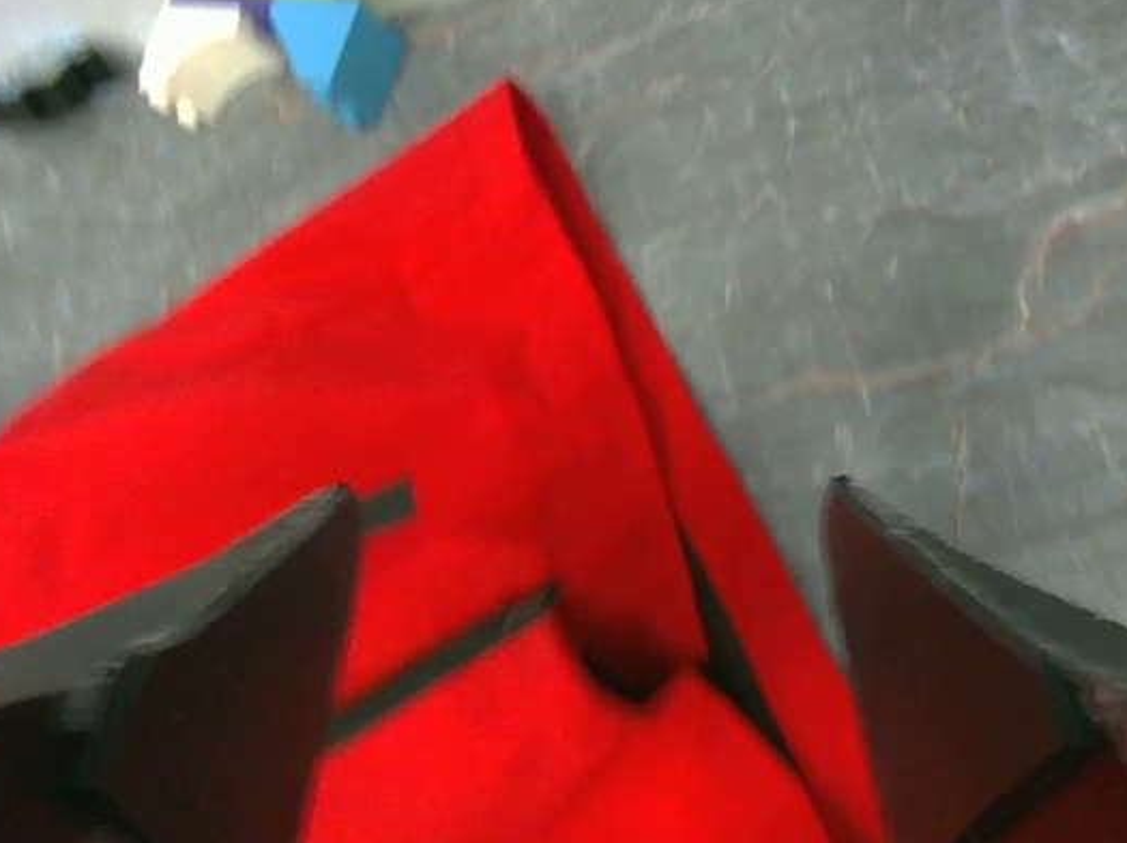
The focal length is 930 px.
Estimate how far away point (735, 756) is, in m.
0.262
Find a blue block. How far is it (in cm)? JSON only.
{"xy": [342, 46], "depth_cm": 36.5}
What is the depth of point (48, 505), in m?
0.380
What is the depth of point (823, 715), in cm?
26.6
